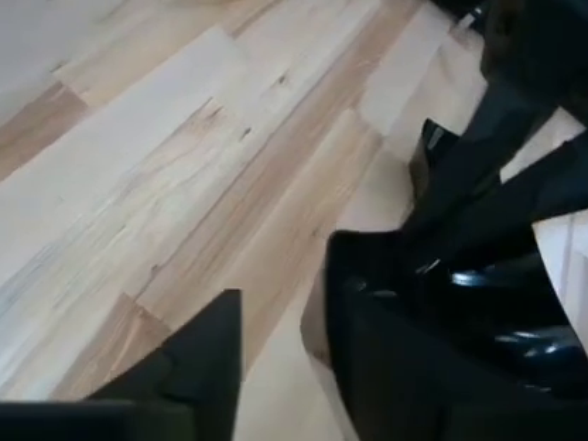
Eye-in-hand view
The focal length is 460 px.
What's the depth of the point at (x=64, y=38) in this frame? Use millimeters.
Answer: 311 millimetres
Along the viewing direction, how far away is the point at (x=290, y=242)? Use millimeters.
Answer: 324 millimetres
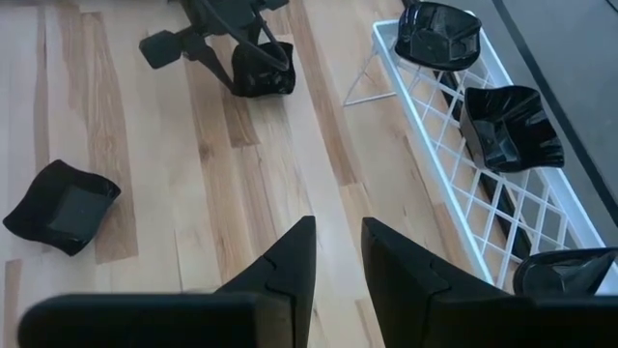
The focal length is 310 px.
What's the depth of the point at (x=548, y=206) in this frame? Use millimeters.
Answer: 312 millimetres
Along the viewing direction, how far away is the point at (x=448, y=104)? Use millimeters.
Answer: 516 millimetres
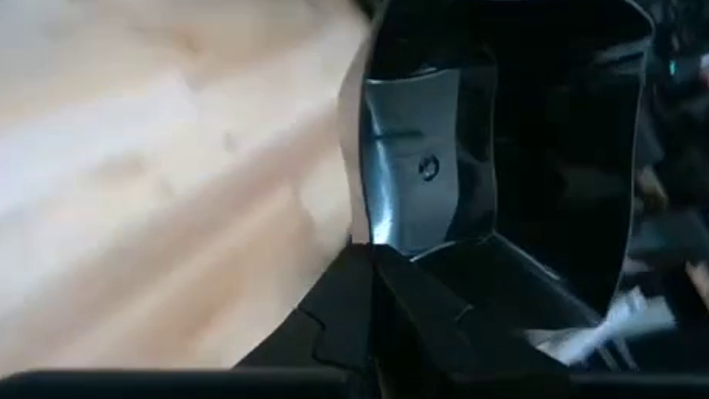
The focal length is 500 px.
What's the depth of the point at (x=109, y=345) in this frame? Use millimeters.
Answer: 290 millimetres
Along the viewing direction, how far away is the point at (x=307, y=112)? Use millimeters.
Answer: 502 millimetres
